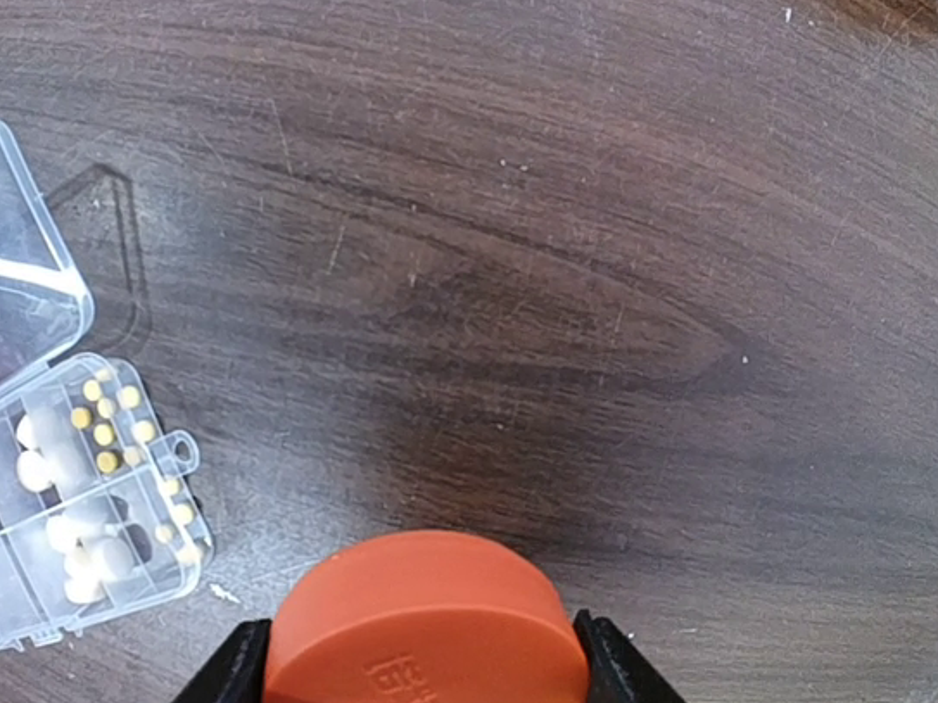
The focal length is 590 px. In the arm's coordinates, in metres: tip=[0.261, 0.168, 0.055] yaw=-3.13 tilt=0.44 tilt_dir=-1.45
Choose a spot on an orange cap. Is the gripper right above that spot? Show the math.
Orange cap: at (425, 643)
Where the gripper would land: (425, 651)
Error right in the image ~ 0.001 m
Error up in the image ~ 0.014 m
Image right, in the arm's axes = (cos(yaw), sin(yaw)) = (cos(-3.13), sin(-3.13)) = (-1.000, -0.012)
Image up, in the arm's axes = (-sin(yaw), cos(yaw)) = (0.012, -1.000)
Move = error right * image right + error up * image up = 0.001 * (-1.000, -0.012) + 0.014 * (0.012, -1.000) = (-0.001, -0.014) m
New position = tip + move = (0.261, 0.168) + (-0.001, -0.014) = (0.260, 0.154) m
Distance to move = sqrt((-0.001)**2 + (-0.014)**2) = 0.014 m
Lined up (within 0.02 m)? 0.014 < 0.02, so yes
